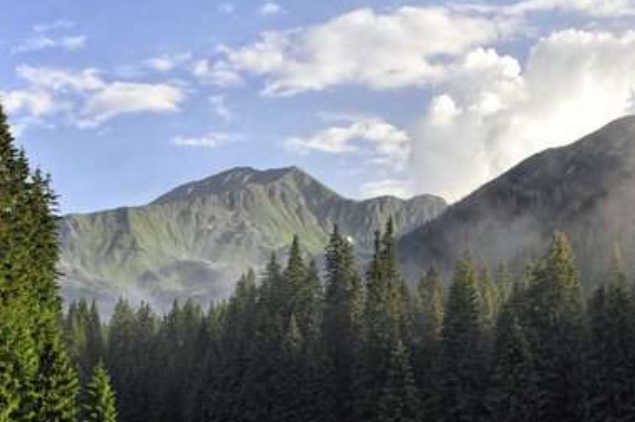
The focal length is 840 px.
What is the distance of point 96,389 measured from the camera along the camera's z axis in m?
61.9

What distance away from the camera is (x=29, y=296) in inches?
2158

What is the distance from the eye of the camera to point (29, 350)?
4828 cm

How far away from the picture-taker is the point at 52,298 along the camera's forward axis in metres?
66.7

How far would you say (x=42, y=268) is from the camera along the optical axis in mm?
64902

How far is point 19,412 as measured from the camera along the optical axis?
158ft
